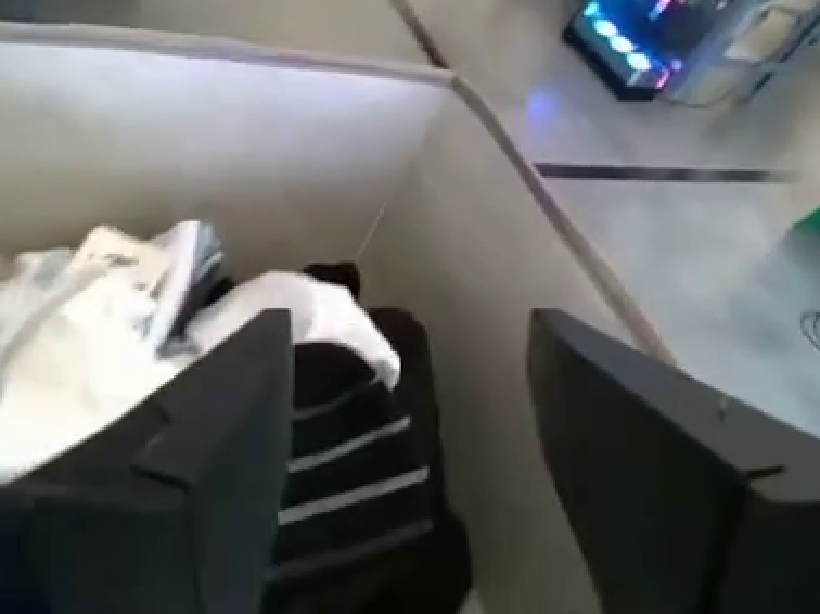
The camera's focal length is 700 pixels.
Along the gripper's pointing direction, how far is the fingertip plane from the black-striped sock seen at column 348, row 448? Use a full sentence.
The forward offset of the black-striped sock seen at column 348, row 448 from the gripper's fingertips along the tool axis is 15.0 cm.
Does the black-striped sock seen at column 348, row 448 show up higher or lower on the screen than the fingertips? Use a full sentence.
In the 2D image, the black-striped sock seen at column 348, row 448 appears lower than the fingertips.
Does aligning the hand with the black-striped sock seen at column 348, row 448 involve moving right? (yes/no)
no
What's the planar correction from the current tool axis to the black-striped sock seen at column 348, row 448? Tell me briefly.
Move the gripper 1.1 cm left and 13.5 cm down.
